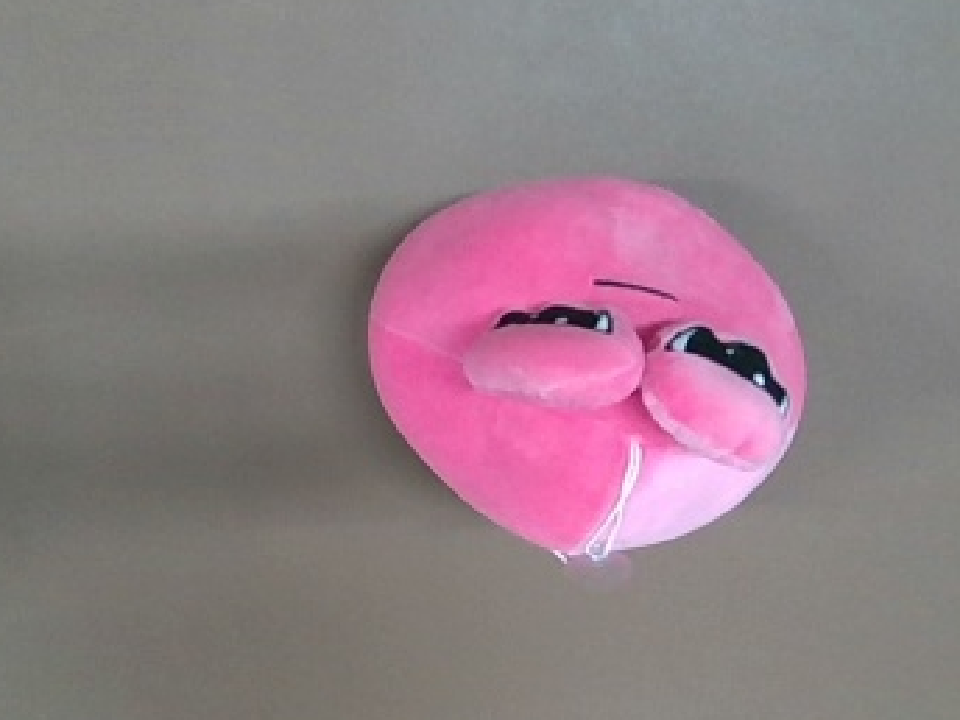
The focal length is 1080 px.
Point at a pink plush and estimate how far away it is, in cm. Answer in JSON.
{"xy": [593, 364], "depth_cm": 35.6}
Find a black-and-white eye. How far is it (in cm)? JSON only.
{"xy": [740, 355], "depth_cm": 38.4}
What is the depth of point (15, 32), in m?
0.503
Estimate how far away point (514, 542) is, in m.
0.563
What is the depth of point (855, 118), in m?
0.506
